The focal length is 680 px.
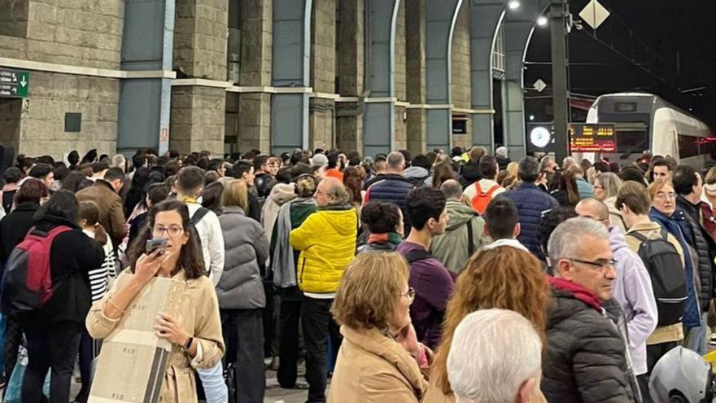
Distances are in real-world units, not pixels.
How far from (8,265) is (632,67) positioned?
3939 cm

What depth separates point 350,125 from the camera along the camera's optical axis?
23375mm

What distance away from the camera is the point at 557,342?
2.35 m

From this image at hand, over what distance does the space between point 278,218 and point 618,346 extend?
411 centimetres

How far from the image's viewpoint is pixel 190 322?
3104mm

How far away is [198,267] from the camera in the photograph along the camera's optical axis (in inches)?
130

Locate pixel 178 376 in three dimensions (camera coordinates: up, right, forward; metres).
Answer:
(-0.78, -0.80, 3.02)

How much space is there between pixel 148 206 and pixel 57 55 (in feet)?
27.9

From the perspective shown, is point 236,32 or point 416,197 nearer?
point 416,197

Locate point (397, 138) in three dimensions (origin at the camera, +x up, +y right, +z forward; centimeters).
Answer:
(243, 153, 2641)

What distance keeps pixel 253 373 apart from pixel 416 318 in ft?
6.64

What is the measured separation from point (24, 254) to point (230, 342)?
5.24ft

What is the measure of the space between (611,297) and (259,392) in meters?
3.16

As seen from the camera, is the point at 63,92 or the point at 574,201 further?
the point at 63,92

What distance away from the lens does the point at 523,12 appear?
3206cm

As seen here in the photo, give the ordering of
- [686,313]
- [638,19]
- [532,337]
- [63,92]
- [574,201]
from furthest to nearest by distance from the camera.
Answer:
[638,19]
[63,92]
[574,201]
[686,313]
[532,337]

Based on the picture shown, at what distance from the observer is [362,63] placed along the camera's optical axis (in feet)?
78.9

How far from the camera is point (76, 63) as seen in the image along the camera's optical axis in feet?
43.5

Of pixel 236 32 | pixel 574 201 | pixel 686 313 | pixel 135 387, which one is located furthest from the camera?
pixel 236 32

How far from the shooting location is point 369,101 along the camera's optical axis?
23.1m

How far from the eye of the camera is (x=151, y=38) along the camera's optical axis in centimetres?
1352

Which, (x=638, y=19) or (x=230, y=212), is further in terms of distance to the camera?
(x=638, y=19)

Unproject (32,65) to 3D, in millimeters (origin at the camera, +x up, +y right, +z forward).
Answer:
(2468, -5919, 12344)
